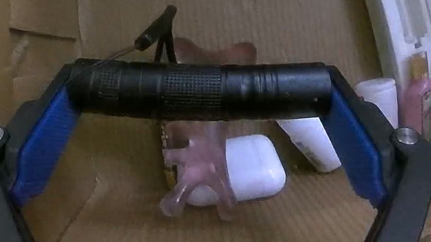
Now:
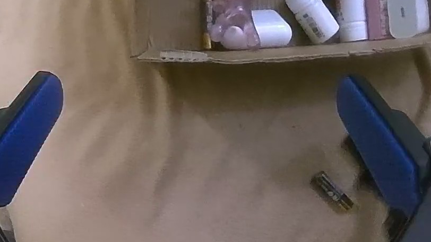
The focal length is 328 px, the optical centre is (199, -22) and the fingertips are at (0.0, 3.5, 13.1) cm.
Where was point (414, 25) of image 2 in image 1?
out of view
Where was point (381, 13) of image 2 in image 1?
[424, 118]
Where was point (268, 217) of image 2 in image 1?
out of view
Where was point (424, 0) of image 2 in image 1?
out of view
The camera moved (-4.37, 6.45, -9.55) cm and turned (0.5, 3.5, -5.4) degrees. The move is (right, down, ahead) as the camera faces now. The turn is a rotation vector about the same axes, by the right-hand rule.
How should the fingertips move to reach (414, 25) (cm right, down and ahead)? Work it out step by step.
In image 1: out of view, so can't triangulate
Depth ≈ 22.2 cm
Right of the camera ≈ 17.5 cm
Down from the camera ≈ 3.8 cm
Offset = (right, down, depth) − fingertips = (17.5, 3.8, 22.2) − (0.0, 3.5, 13.1) = (17.5, 0.3, 9.1) cm
Between the fingers? no
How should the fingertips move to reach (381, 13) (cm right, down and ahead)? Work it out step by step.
In image 1: (424, 118)
Lens distortion: too large to triangulate
Depth ≈ 24.7 cm
Right of the camera ≈ 15.5 cm
Down from the camera ≈ 3.0 cm
Offset = (right, down, depth) − fingertips = (15.5, 3.0, 24.7) − (0.0, 3.5, 13.1) = (15.5, -0.5, 11.6) cm
Between the fingers? no
